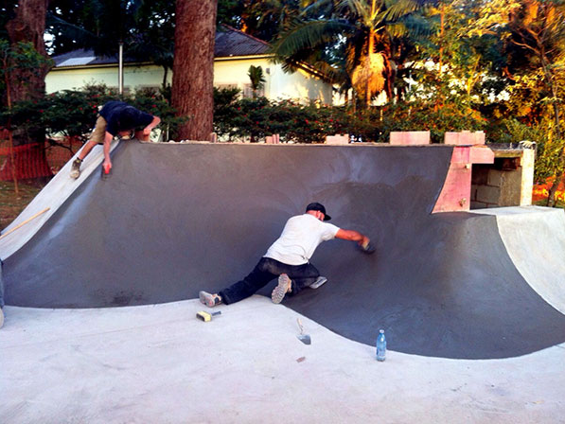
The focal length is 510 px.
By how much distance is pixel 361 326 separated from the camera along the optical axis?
183 inches

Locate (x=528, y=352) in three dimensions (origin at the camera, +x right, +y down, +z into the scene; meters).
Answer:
(1.98, 1.13, 4.11)

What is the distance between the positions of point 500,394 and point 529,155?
3.99 meters

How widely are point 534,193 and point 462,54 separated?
13.4 feet

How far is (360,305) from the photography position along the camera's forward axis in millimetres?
4964

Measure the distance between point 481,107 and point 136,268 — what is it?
12957 mm

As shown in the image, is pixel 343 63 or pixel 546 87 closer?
pixel 546 87

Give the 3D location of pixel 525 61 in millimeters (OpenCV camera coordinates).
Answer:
(6875, -4266, 14431)

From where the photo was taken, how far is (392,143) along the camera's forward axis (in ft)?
21.4

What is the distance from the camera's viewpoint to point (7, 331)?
444cm

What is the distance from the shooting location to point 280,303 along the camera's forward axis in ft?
17.9

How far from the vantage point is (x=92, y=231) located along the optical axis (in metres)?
5.72

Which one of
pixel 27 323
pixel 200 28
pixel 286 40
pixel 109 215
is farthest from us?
pixel 286 40

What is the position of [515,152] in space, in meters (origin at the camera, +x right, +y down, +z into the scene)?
(2.93, -0.74, 6.42)

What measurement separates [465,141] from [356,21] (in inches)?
521

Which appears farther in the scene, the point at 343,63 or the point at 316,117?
the point at 343,63

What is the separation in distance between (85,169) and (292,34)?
11261mm

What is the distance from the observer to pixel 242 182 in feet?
21.9

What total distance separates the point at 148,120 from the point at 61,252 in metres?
2.03

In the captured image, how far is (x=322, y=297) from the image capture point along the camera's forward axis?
5.30 metres

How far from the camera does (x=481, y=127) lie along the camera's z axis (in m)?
11.4

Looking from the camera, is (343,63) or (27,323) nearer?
(27,323)

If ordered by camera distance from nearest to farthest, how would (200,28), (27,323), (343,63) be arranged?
1. (27,323)
2. (200,28)
3. (343,63)
